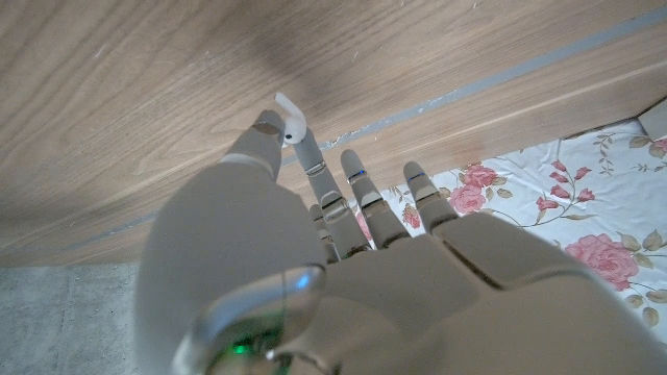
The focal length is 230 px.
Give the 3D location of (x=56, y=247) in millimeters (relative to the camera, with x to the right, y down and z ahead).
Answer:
(-558, 103, 478)

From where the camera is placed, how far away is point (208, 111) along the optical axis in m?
0.199

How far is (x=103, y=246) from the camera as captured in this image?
534 mm

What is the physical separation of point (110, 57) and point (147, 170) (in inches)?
6.11

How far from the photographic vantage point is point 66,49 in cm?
13.3

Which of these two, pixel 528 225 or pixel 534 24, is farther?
pixel 528 225

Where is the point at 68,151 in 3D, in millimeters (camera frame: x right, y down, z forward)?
(-239, -35, 214)

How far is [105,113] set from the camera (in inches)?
7.10

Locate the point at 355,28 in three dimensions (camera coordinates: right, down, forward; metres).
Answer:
(0.018, -0.100, 0.154)

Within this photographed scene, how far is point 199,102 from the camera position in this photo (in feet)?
0.614

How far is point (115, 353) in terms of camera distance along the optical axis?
0.702 meters

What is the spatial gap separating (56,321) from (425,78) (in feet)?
3.239

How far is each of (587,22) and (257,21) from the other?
25.3 cm

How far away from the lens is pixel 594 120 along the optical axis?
370 mm

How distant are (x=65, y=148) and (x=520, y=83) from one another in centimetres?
44.5

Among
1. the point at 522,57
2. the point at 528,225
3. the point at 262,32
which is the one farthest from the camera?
the point at 528,225

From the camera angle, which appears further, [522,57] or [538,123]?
[538,123]

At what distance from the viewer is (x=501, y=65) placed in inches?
8.34

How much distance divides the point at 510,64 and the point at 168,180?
1.295ft

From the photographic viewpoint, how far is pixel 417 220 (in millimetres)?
480

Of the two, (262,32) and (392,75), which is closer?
(262,32)

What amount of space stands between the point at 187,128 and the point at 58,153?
0.120 meters

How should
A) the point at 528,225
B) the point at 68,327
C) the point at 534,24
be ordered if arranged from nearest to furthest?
the point at 534,24 → the point at 528,225 → the point at 68,327
